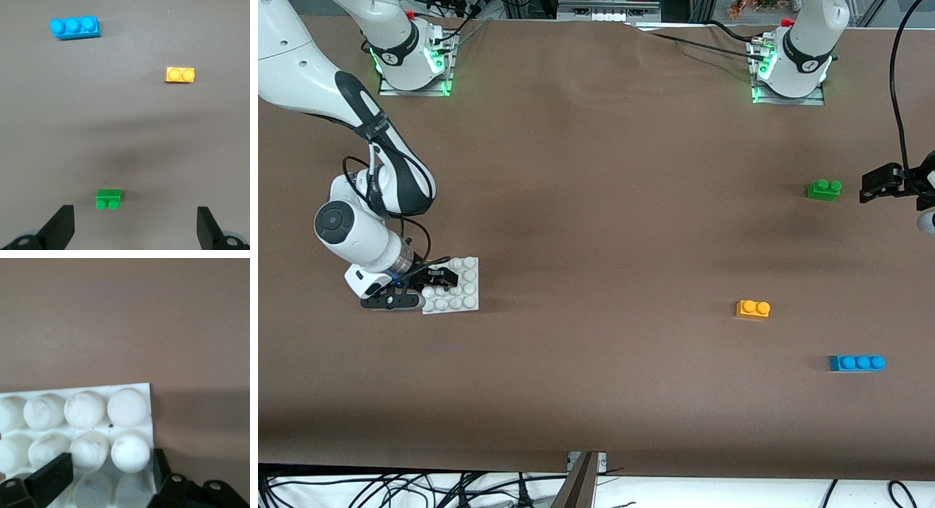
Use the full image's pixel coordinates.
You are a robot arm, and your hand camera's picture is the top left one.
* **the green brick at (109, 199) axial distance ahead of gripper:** 14.5 inches
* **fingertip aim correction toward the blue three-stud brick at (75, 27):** left: 5.5 inches; up: 9.7 inches
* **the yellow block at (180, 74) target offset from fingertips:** right: 3.0 inches; up: 6.4 inches; forward: 12.3 inches
